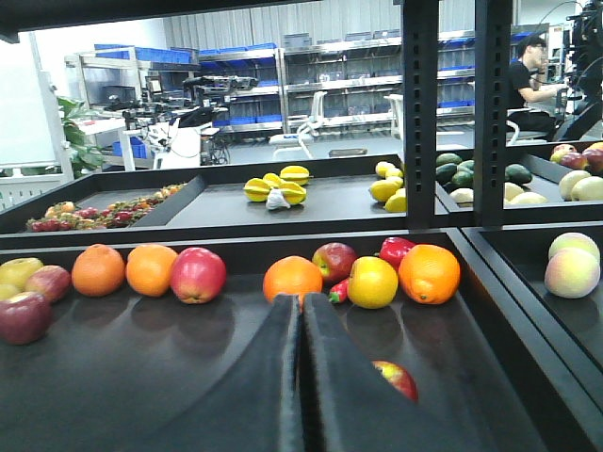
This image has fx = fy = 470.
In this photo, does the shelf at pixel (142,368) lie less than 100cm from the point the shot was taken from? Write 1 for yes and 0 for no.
1

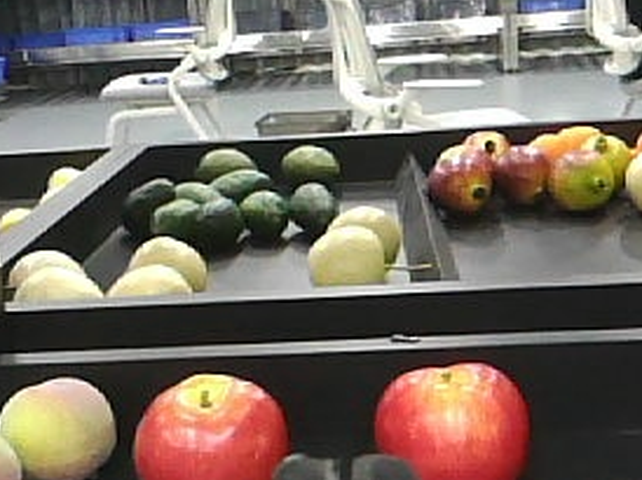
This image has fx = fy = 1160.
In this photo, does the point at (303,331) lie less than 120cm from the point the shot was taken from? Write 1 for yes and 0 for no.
1

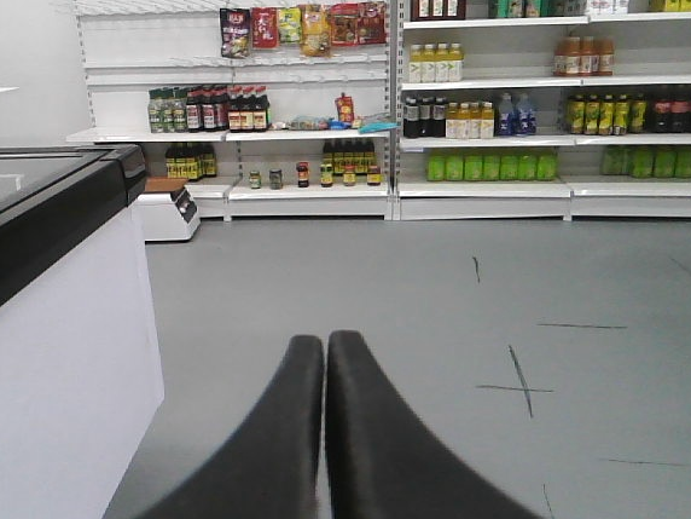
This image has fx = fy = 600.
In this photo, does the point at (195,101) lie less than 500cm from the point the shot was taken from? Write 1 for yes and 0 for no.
1

